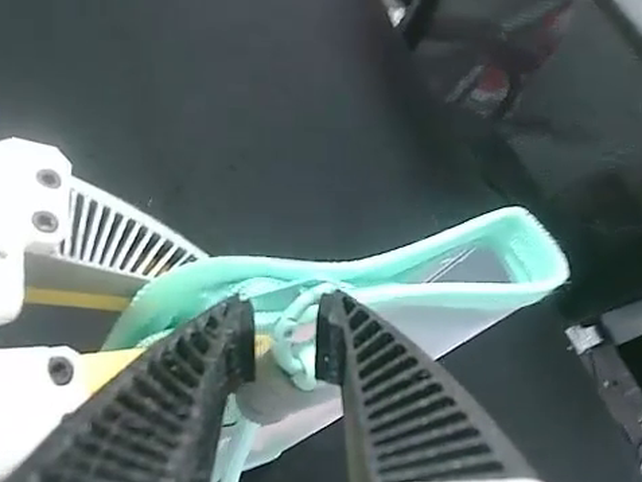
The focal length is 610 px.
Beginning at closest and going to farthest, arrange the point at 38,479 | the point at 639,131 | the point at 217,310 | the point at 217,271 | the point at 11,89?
the point at 38,479, the point at 217,310, the point at 217,271, the point at 11,89, the point at 639,131

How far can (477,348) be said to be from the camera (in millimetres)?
446

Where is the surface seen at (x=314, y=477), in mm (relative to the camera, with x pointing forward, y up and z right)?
(341, -130, -4)

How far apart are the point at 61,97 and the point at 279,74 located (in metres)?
0.177

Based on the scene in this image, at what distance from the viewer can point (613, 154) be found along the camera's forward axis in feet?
1.768

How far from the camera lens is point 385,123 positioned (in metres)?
0.527

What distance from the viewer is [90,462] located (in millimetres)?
83

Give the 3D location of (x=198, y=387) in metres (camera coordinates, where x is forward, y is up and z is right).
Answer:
(0.103, -0.025, -0.021)

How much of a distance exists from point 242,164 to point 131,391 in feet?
1.127

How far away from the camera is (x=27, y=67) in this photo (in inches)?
15.13

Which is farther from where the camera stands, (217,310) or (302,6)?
(302,6)

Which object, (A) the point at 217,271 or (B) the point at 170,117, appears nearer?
(A) the point at 217,271

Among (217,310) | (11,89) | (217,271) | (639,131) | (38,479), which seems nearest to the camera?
(38,479)

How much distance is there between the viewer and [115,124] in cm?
39.5

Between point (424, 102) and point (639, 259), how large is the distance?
229 mm

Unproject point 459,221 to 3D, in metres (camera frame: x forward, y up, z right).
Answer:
(0.507, 0.016, 0.114)

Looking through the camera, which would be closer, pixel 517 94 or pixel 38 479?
pixel 38 479

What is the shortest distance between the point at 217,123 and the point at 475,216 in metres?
0.230

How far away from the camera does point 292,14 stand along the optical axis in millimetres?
545

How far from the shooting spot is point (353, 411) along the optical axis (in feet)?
0.326

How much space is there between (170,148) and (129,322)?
0.859 ft

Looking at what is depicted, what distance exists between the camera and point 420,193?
1.649 feet

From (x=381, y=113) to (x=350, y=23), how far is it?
110 millimetres
